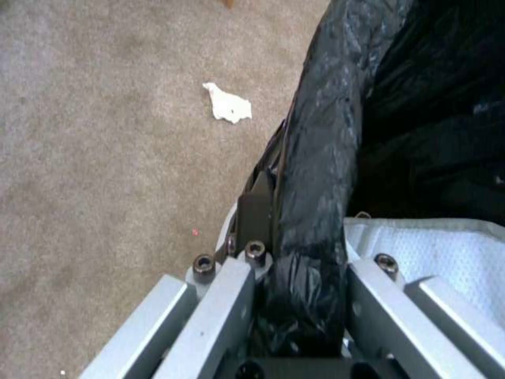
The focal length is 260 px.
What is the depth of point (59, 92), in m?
0.51
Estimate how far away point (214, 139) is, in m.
0.59
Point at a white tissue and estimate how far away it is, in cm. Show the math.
Location: (228, 106)
Edges: (217, 119), (230, 93)
Span in pixels = sqrt((230 - 217)**2 + (119 - 93)**2) = 29 px
True span ~ 6.7 cm
Distance from the camera = focal length * true span / span in pixels = 260 * 6.7 / 29 = 60.1 cm
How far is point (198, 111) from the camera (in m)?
0.60
